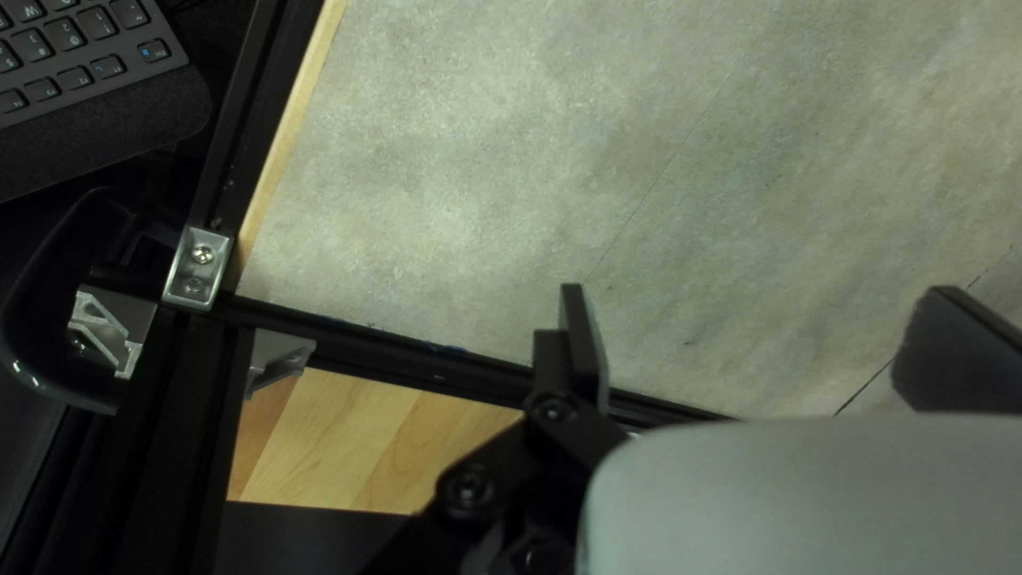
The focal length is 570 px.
(1) how long is the metal bracket at x=204, y=246
I need it in centimeters. Leave out the unit.
Solution: 3.4
(2) Depth estimate for the metal bracket at x=204, y=246, please. I need it in centimeters. Leave out the unit.
Solution: 24.8
